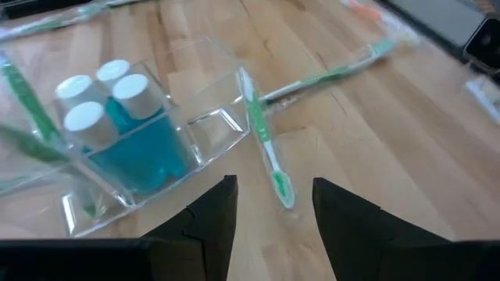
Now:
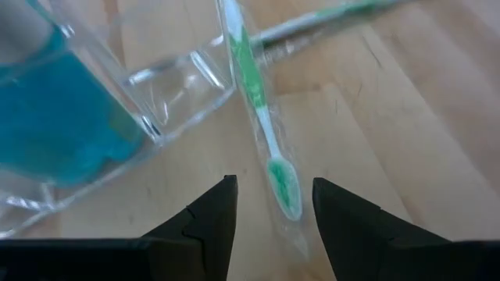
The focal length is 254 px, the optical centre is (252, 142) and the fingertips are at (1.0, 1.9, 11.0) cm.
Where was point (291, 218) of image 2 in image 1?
[287, 206]
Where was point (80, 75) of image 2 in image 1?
[168, 125]
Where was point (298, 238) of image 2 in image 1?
[292, 219]
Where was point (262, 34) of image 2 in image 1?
[266, 96]
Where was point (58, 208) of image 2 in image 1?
[137, 207]
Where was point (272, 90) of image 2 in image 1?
[274, 130]
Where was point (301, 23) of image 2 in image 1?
[291, 87]
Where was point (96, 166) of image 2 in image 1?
[163, 180]
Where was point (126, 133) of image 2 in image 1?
[183, 159]
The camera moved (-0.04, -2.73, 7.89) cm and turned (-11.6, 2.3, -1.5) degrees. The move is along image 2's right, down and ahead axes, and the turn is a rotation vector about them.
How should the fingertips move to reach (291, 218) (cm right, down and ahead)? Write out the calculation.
Match in image 1: (287, 206)
Lens distortion: small
With the camera's turn undone = (287, 206) rotated by (11.6, -2.3, 1.5) degrees = (275, 154)
Disparity in y = 154 - 218 = -64 px
Pixels from centre = 154 - 142 = 12 px
Depth = (focal length × move down - pixels from centre × move ahead) / disparity = (254 × (-2.73) - 12 × 7.89) / (-64) = (-693.42 - 94.68) / (-64) = -788.1 / (-64) = 12.3 cm
Right of the camera = (x - centre x) × depth / focal length = (291 - 252) × 12.3 / 254 = 1.9 cm
Down from the camera = (y - centre y) × depth / focal length = (218 - 142) × 12.3 / 254 = 3.7 cm
From the fingertips = (right, down, depth) - fingertips = (1.9, 3.7, 12.3) - (1.0, 1.9, 11.0) = (0.9, 1.8, 1.3) cm
Would the fingertips close on that exact spot? no
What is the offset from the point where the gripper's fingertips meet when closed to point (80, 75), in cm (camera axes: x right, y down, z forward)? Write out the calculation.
Match in image 1: (168, 125)
Lens distortion: small
With the camera's turn undone = (168, 125) rotated by (11.6, -2.3, 1.5) degrees = (154, 69)
Disparity in x = 154 - 80 = 74 px
Pixels from centre = 154 - 252 = -98 px
Depth = (focal length × move right - pixels from centre × move ahead) / disparity = (254 × (-0.04) - (-98) × 7.89) / 74 = (-10.16 - (-773.22)) / 74 = 763.06 / 74 = 10.3 cm
Right of the camera ≈ -7.1 cm
Down from the camera ≈ -2.8 cm
From the fingertips = (right, down, depth) - fingertips = (-7.1, -2.8, 10.3) - (1.0, 1.9, 11.0) = (-8.1, -4.7, -0.7) cm
Would the fingertips close on that exact spot? no
